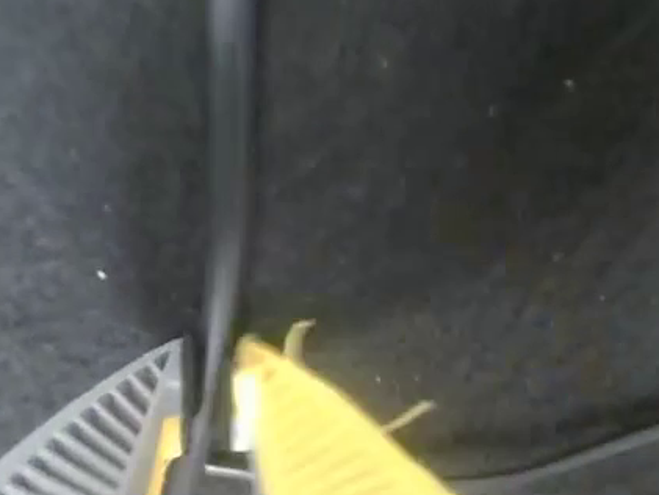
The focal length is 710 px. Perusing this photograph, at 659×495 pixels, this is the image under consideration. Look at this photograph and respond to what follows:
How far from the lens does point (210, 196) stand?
100mm

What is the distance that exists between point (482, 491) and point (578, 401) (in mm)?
28

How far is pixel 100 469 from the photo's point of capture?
89 millimetres

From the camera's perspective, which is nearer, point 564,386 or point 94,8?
point 94,8

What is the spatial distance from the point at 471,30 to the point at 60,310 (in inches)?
2.79

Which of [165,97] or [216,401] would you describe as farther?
[216,401]

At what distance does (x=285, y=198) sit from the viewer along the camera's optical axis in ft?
0.341

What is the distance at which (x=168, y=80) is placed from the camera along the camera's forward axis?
0.090 m

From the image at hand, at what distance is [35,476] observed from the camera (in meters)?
0.087

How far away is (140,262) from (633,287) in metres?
0.081

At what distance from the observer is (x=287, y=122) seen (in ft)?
0.318

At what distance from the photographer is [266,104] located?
0.314 ft

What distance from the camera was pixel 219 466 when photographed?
12.8 cm

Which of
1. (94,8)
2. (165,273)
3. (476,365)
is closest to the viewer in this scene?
(94,8)

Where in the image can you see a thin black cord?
(230,127)

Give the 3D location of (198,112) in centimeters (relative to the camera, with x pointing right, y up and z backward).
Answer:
(-1.7, 1.8, -9.3)

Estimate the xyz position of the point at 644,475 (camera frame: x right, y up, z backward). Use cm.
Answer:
(6.5, -4.7, -15.4)

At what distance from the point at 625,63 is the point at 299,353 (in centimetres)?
6.5
